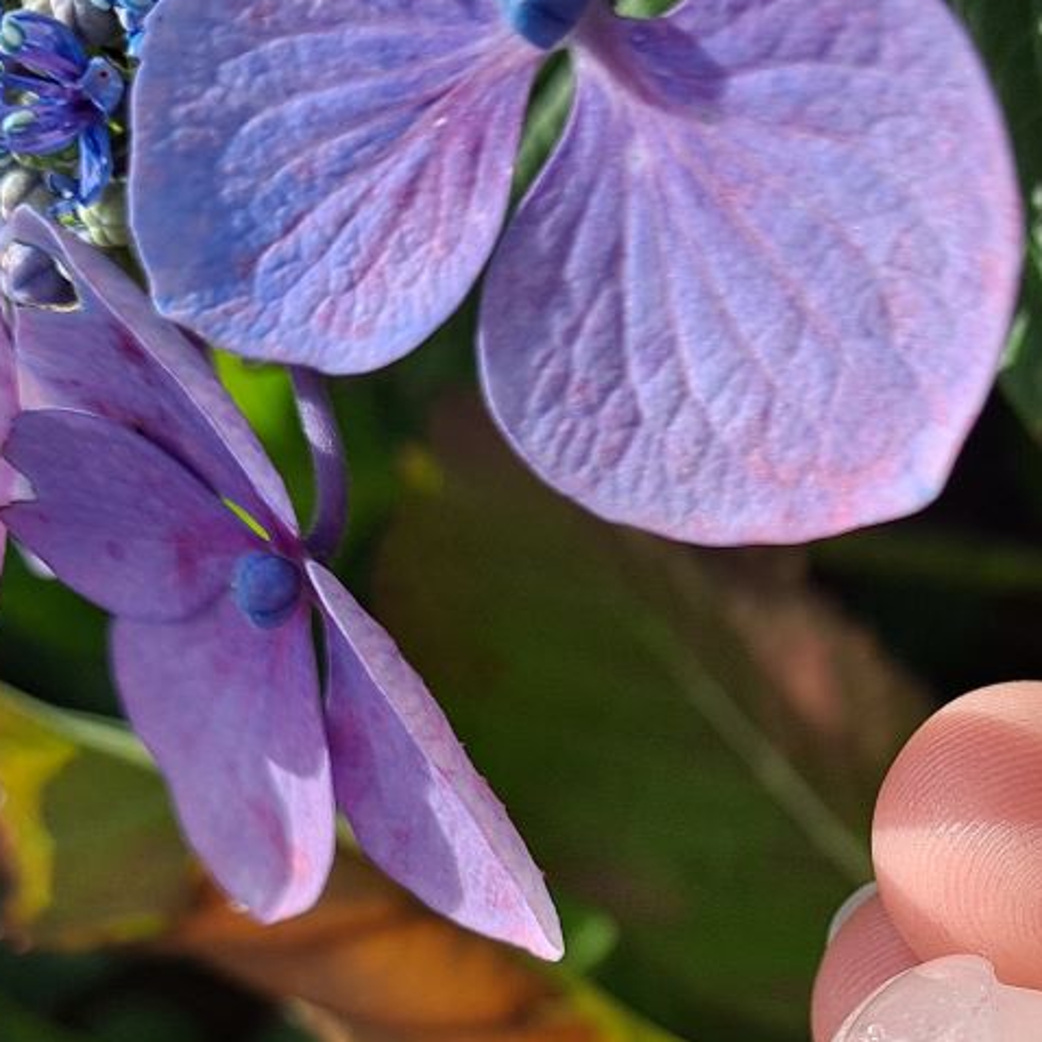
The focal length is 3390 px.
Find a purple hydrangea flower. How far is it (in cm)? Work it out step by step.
Position in the image: (240, 628)
Edges: (22, 227), (537, 951)
Apparent size = √((537 − 22)² + (951 − 227)²) = 888 px
Physical size ≈ 3.8 cm
Depth = focal length × physical size / apparent size = 3390 × 3.8 / 888 = 14.5 cm
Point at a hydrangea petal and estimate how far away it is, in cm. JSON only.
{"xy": [761, 256], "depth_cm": 13.8}
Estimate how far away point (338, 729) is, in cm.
14.7
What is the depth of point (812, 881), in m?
0.218
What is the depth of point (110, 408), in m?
0.143
